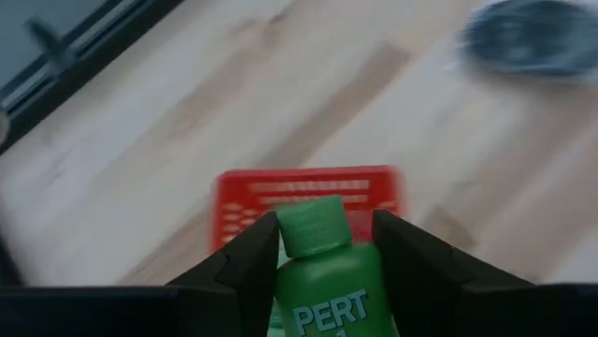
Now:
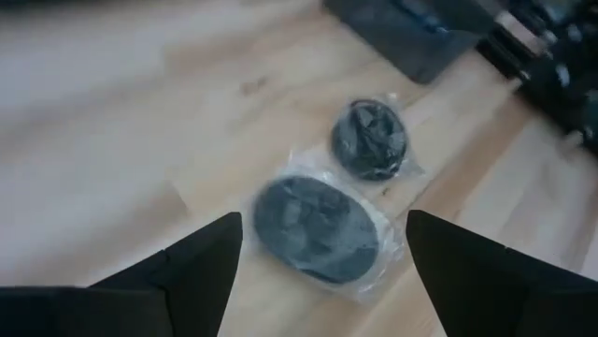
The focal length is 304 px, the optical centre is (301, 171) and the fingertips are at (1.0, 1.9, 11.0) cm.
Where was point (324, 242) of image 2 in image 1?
[554, 43]
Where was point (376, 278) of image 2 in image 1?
out of view
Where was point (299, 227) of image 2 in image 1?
[521, 39]
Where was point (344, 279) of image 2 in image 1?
[584, 69]
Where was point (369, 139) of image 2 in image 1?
out of view
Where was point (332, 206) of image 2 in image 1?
[550, 13]
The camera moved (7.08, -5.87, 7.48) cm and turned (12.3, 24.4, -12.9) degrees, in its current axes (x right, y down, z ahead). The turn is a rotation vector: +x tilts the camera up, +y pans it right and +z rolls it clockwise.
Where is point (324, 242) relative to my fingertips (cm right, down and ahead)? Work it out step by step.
In image 1: (554, 43)
Lens distortion: small
With the camera's turn undone = (554, 43) rotated by (-12.3, -24.4, 12.9) degrees = (389, 165)
Shift in y = 165 - 242 = -77 px
Pixels from centre = 165 - 171 = -6 px
Depth = (focal length × move down - pixels from centre × move ahead) / shift = (304 × (-5.87) - (-6) × 7.48) / (-77) = (-1784.48 - (-44.88)) / (-77) = -1739.6 / (-77) = 22.6 cm
Right of the camera = (x - centre x) × depth / focal length = (324 - 301) × 22.6 / 304 = 1.7 cm
Down from the camera = (y - centre y) × depth / focal length = (242 - 171) × 22.6 / 304 = 5.3 cm
From the fingertips = (right, down, depth) - fingertips = (1.7, 5.3, 22.6) - (1.0, 1.9, 11.0) = (0.7, 3.4, 11.6) cm
Would closing now pinch that exact spot? no
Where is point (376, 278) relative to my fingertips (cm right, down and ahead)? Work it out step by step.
In image 1: out of view, so can't triangulate
Depth ≈ 23.6 cm
Right of the camera = (x - centre x) × depth / focal length = (376 - 301) × 23.6 / 304 = 5.8 cm
Down from the camera = (y - centre y) × depth / focal length = (278 - 171) × 23.6 / 304 = 8.3 cm
From the fingertips = (right, down, depth) - fingertips = (5.8, 8.3, 23.6) - (1.0, 1.9, 11.0) = (4.8, 6.4, 12.6) cm
Would closing now pinch that exact spot? no
